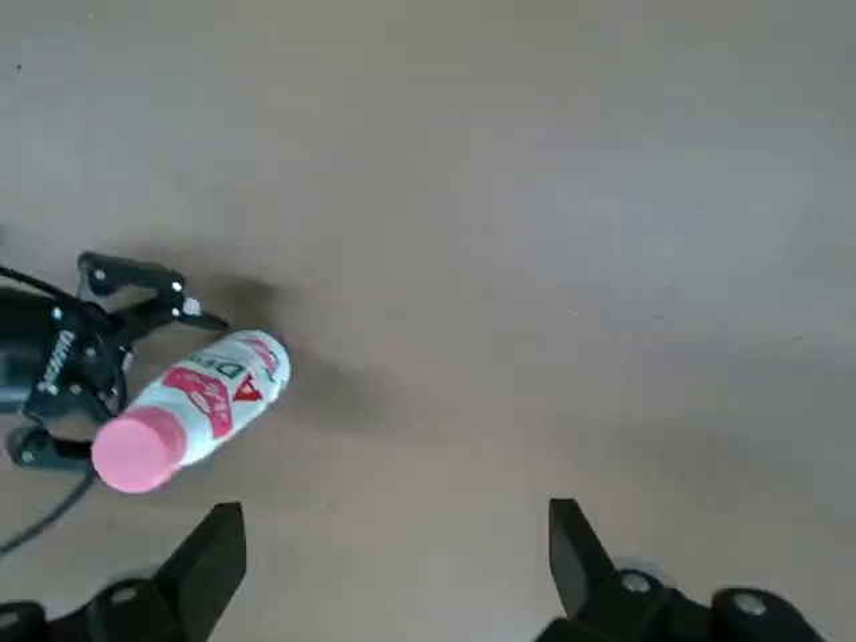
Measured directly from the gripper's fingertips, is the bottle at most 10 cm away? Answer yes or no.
no
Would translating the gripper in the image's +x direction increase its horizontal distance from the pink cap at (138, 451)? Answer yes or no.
yes
